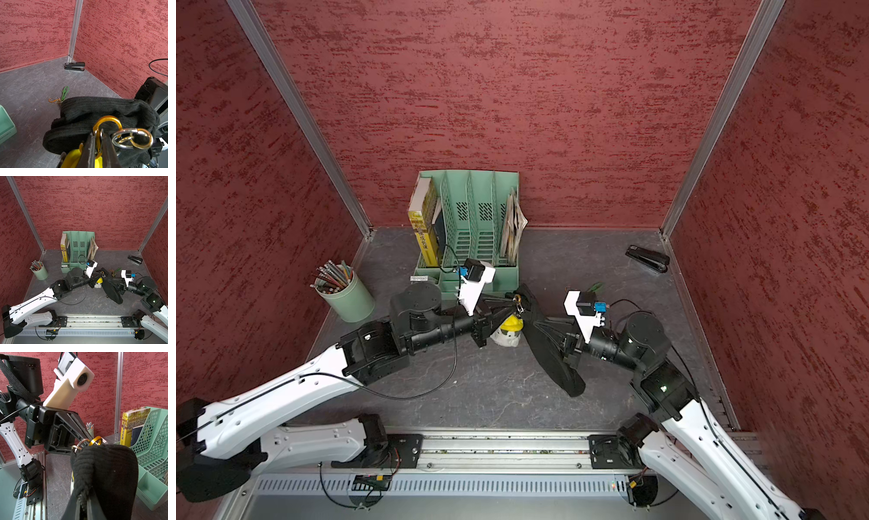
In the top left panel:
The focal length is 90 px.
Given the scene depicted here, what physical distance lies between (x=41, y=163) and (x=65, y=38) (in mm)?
729

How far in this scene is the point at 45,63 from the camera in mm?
709

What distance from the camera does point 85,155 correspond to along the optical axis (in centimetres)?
6.6

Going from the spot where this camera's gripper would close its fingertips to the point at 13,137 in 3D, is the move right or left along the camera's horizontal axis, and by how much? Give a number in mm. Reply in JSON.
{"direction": "left", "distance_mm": 260}

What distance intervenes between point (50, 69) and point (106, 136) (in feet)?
2.148

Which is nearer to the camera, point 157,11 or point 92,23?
point 157,11

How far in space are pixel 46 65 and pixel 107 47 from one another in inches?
17.43

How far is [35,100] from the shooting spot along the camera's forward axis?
50.1cm

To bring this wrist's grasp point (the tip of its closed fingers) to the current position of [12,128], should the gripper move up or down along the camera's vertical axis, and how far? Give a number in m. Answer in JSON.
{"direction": "down", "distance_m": 0.091}

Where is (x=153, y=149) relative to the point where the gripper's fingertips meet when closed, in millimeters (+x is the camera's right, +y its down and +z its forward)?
(238, 177, 216)

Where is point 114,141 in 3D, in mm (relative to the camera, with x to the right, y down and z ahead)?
(29, 50, 84)

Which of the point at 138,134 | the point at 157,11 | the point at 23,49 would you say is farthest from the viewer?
the point at 23,49

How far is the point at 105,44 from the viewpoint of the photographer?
25.94 inches

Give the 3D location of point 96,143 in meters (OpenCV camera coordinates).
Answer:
(0.012, 0.051, 0.085)

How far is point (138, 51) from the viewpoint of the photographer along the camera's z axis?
1.747ft

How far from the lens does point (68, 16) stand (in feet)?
2.249

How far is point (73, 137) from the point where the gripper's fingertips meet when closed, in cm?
2.5

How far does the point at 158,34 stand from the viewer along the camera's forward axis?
440 millimetres

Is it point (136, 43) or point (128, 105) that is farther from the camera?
point (136, 43)

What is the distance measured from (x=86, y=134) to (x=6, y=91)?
1.773 ft

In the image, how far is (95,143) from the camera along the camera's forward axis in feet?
0.291

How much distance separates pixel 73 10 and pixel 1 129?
29.23 inches

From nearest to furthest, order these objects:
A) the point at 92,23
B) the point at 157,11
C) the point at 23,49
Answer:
the point at 157,11, the point at 23,49, the point at 92,23

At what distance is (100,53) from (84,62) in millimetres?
143

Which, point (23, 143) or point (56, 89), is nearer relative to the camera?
point (23, 143)

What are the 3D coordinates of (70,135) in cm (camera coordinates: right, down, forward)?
(-1.3, 4.8, 9.8)

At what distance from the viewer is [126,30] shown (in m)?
0.537
